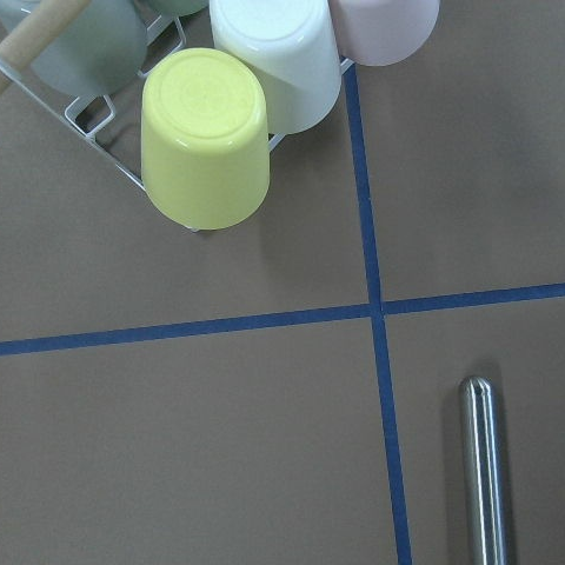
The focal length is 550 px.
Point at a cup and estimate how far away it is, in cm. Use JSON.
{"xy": [206, 173], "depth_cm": 26.9}
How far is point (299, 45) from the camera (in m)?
0.268
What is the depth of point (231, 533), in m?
0.390
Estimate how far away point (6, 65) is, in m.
0.244
